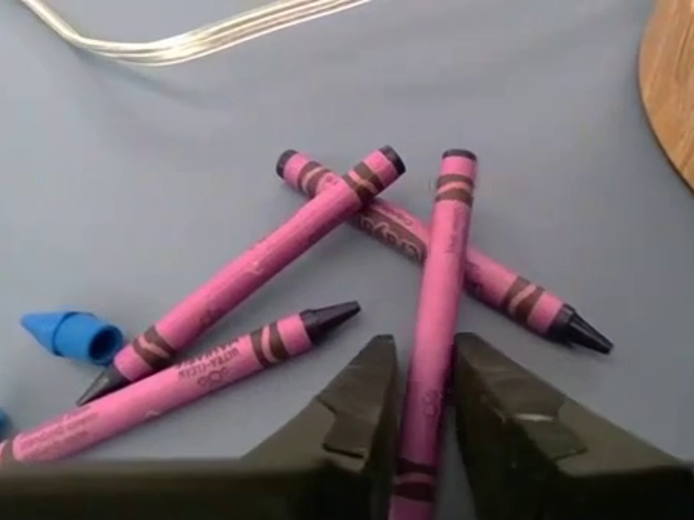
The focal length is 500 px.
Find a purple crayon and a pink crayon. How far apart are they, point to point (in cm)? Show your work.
Purple crayon: at (151, 351), depth ≈ 11.1 cm
Pink crayon: at (283, 339), depth ≈ 10.8 cm
Gap in the image plane ≈ 3.0 cm
Depth gap = 11.1 - 10.8 = 0.3 cm
Straight-line distance = sqrt(gap in the image plane^2 + depth gap^2) = sqrt(3.0^2 + 0.3^2) = 3.0 cm
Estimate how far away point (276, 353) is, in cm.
10.8
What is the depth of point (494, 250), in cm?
11.9
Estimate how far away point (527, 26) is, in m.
0.149
